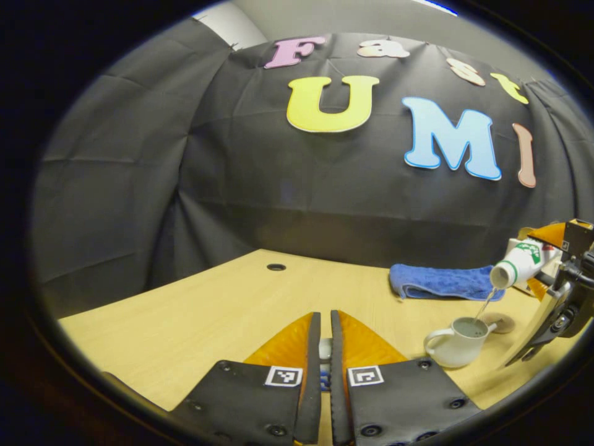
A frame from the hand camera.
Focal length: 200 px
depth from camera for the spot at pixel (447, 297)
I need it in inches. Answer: 14.6 in
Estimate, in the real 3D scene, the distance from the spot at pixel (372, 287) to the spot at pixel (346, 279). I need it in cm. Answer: 8.5 cm
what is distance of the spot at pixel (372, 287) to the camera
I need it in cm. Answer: 48.5 cm
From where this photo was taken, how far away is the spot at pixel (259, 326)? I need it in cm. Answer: 28.6 cm
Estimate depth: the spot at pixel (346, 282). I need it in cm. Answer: 52.6 cm
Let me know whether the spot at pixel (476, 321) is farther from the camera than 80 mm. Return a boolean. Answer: True
